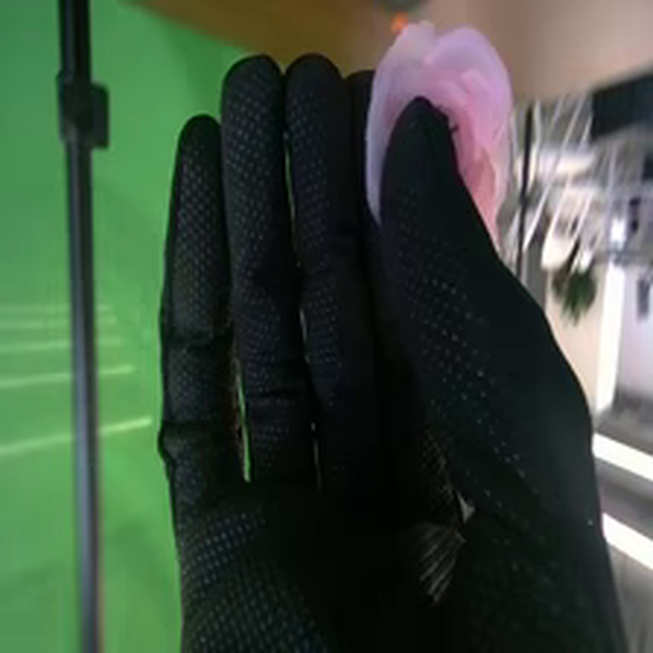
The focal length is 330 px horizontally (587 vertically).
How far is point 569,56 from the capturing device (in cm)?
32.2

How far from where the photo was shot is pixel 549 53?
31.8cm

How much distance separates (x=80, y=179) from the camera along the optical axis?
28.8 centimetres

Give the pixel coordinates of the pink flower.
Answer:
[444,109]

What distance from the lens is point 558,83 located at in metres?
0.36

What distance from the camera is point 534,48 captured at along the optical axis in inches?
12.32

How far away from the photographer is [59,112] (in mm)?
276

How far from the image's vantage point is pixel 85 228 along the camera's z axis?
0.969 feet
